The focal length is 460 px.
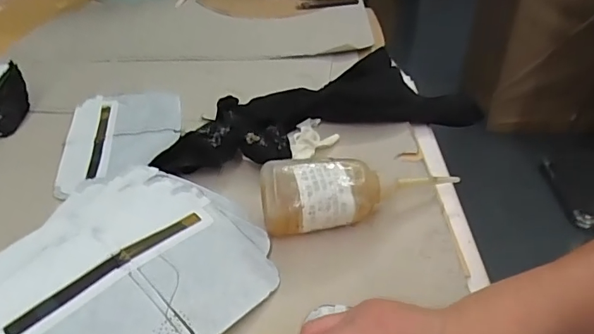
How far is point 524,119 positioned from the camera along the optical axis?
188.1 centimetres

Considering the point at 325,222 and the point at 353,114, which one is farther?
the point at 353,114

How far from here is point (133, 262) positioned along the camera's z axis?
339mm

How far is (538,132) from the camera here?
75.71 inches

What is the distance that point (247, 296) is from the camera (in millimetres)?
344

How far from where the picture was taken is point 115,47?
0.72 meters

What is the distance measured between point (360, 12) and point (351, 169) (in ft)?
1.87

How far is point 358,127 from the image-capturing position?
545 millimetres

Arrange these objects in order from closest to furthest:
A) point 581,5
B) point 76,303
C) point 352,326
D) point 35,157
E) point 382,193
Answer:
point 352,326 → point 76,303 → point 382,193 → point 35,157 → point 581,5

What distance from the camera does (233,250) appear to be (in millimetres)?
374

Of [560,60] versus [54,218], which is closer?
[54,218]

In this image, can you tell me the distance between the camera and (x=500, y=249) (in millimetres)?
1768

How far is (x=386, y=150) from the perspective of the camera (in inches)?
19.76

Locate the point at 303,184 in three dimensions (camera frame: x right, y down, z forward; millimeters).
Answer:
(5, 14, 375)

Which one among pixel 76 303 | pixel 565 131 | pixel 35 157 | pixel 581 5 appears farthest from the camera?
pixel 565 131

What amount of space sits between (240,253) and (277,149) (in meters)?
0.13

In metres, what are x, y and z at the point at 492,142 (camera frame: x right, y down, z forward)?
(0.821, -0.102, 1.911)

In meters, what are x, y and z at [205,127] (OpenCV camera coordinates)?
(-0.096, -0.041, 0.478)

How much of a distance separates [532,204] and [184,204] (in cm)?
172.9

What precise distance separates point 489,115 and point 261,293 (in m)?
1.81

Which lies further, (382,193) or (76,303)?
(382,193)

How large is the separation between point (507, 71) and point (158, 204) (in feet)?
6.04

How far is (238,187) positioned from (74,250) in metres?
0.17
